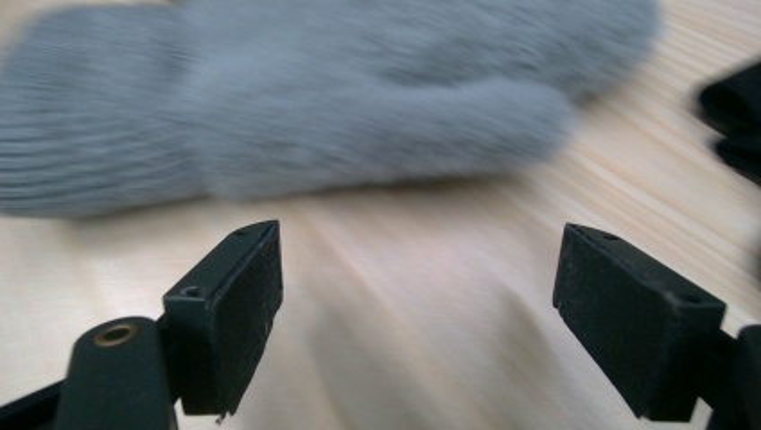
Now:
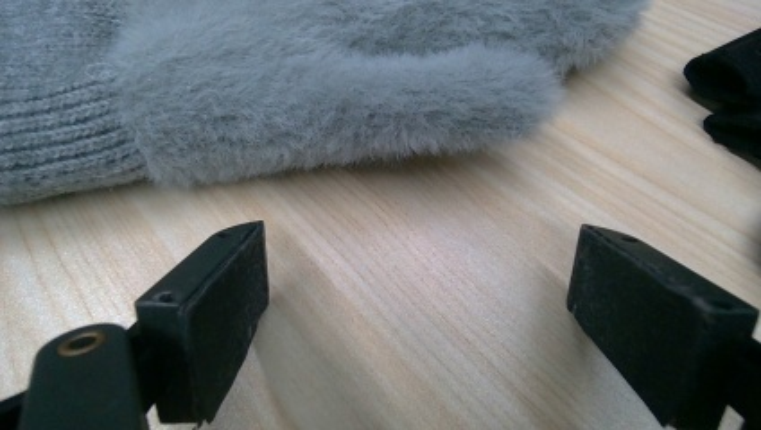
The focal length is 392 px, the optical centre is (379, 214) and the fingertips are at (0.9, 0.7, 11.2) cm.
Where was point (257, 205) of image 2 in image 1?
[303, 218]
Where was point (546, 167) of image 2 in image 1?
[564, 186]
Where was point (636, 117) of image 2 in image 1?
[649, 139]
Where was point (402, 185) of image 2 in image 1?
[431, 201]
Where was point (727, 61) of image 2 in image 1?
[736, 90]
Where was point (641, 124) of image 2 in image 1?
[654, 146]
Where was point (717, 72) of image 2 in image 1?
[726, 100]
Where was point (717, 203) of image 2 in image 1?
[718, 219]
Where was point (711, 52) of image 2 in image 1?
[723, 82]
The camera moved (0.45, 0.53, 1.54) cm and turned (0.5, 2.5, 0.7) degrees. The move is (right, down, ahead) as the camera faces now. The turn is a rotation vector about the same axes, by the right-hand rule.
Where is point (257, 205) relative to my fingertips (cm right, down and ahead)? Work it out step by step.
Same point in image 1: (303, 218)
Lens distortion: small
Corrected for the turn = (303, 218) rotated by (-0.5, -2.5, -0.7) degrees = (285, 223)
Shift in x = 285 - 257 = 28 px
Pixels from centre = 285 - 379 = -94 px
Depth = (focal length · move right - pixels from centre · move ahead) / shift = (392 · 0.45 - (-94) · 1.54) / 28 = (176.4 - (-144.76)) / 28 = 321.16 / 28 = 11.5 cm
Right of the camera = (x - centre x) · depth / focal length = (257 - 379) · 11.5 / 392 = -3.6 cm
Down from the camera = (y - centre y) · depth / focal length = (205 - 214) · 11.5 / 392 = -0.3 cm
Offset = (right, down, depth) - fingertips = (-3.6, -0.3, 11.5) - (0.9, 0.7, 11.2) = (-4.5, -1.0, 0.3) cm
Would closing now pinch that exact spot? maybe
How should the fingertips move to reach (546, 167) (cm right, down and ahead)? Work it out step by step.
Same point in image 1: (564, 186)
Lens distortion: small
Corrected for the turn = (564, 186) rotated by (-0.5, -2.5, -0.7) degrees = (543, 188)
Shift in y = 188 - 167 = 21 px
Pixels from centre = 188 - 214 = -26 px
Depth = (focal length · move down - pixels from centre · move ahead) / shift = (392 · 0.53 - (-26) · 1.54) / 21 = (207.76 - (-40.04)) / 21 = 247.8 / 21 = 11.8 cm
Right of the camera = (x - centre x) · depth / focal length = (546 - 379) · 11.8 / 392 = 5.0 cm
Down from the camera = (y - centre y) · depth / focal length = (167 - 214) · 11.8 / 392 = -1.4 cm
Offset = (right, down, depth) - fingertips = (5.0, -1.4, 11.8) - (0.9, 0.7, 11.2) = (4.1, -2.1, 0.6) cm
Would closing now pinch that exact spot? no
